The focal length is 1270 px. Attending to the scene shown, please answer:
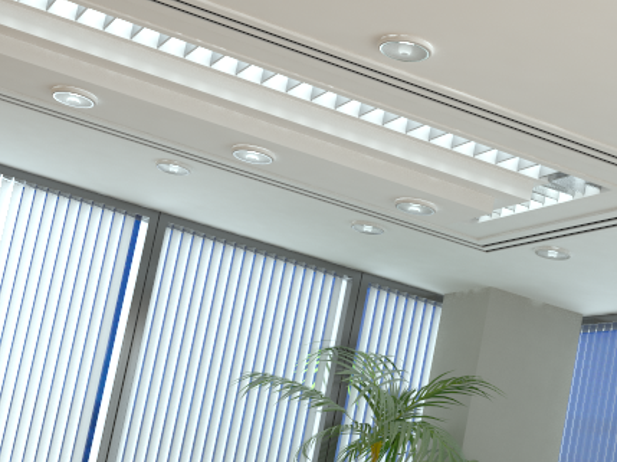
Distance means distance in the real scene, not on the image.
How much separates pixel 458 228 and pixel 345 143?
172 cm

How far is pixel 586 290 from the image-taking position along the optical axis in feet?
28.4

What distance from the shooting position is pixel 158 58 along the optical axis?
5791mm

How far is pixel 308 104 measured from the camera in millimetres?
6088

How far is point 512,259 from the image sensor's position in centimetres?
824

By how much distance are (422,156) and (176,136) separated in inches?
47.6

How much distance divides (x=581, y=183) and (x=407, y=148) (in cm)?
99

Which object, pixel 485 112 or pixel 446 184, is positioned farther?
pixel 446 184

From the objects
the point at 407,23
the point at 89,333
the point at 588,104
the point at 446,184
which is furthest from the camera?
the point at 89,333

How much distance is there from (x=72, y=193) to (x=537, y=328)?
3.42m

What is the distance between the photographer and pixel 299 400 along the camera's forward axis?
8.35m

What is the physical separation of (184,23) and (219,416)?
411 cm

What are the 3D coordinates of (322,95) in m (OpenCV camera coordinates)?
(0.06, -0.63, 6.08)

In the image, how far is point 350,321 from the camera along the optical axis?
30.5 ft

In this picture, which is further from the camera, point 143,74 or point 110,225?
point 110,225

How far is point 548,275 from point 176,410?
2657 millimetres

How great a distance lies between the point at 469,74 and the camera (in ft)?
17.7

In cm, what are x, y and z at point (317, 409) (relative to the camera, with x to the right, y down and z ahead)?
(6, 130, 923)

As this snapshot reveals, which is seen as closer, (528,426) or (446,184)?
(446,184)

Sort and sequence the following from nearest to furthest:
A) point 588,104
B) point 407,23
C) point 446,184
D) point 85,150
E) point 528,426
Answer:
point 407,23 < point 588,104 < point 446,184 < point 85,150 < point 528,426

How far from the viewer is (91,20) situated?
5.61 metres

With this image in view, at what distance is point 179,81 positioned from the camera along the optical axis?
5.82m

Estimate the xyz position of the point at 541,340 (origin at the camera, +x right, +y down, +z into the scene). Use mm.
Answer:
(1644, 787, 9220)
